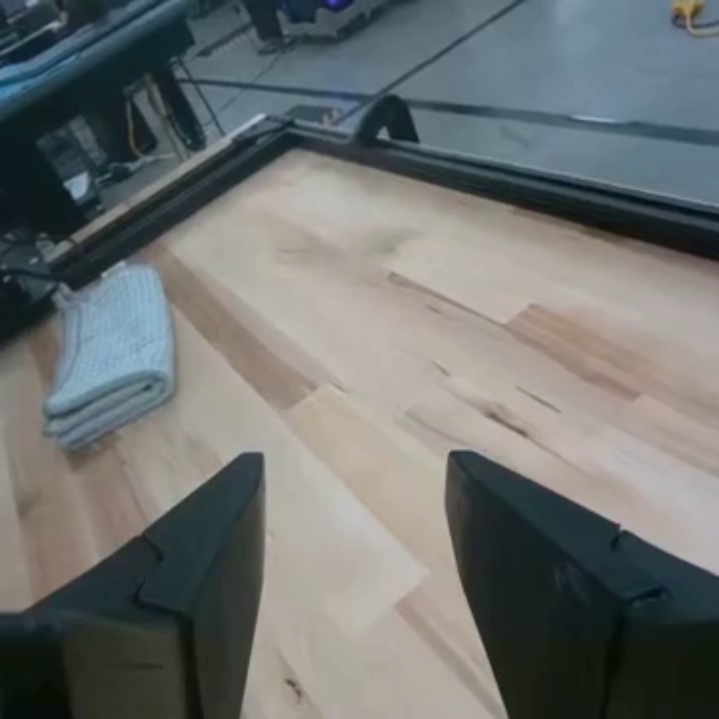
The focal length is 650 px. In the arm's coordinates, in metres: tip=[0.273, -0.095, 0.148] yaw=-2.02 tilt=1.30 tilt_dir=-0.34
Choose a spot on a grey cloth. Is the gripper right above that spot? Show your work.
Grey cloth: at (112, 358)
Where the gripper would land: below the image
Gap right in the image ~ -0.216 m
Gap up in the image ~ 0.319 m
Image right, in the arm's axes = (cos(yaw), sin(yaw)) = (cos(-2.02), sin(-2.02)) = (-0.434, -0.901)
Image up, in the arm's axes = (-sin(yaw), cos(yaw)) = (0.901, -0.434)
Move = gap right * image right + gap up * image up = -0.216 * (-0.434, -0.901) + 0.319 * (0.901, -0.434) = (0.381, 0.056) m
New position = tip + move = (0.273, -0.095) + (0.381, 0.056) = (0.654, -0.039) m
Length of the move = sqrt(0.381**2 + 0.056**2) = 0.385 m
Lined up (within 0.02 m)? 0.385 >= 0.02, so no
